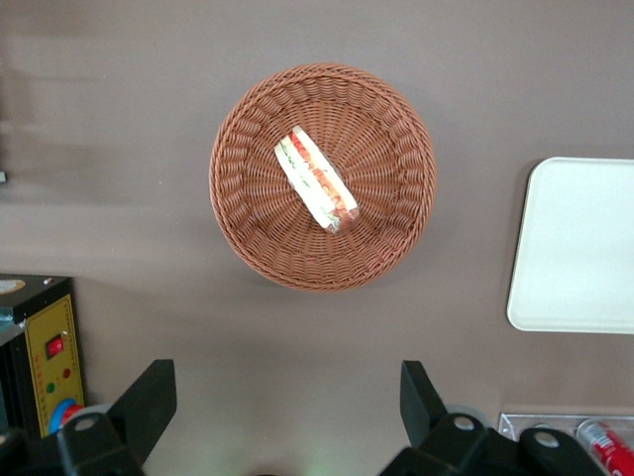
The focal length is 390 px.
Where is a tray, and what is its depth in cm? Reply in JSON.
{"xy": [575, 248], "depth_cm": 57.5}
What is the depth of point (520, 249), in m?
0.572
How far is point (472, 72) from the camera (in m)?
0.514
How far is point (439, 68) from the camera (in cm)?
51.2
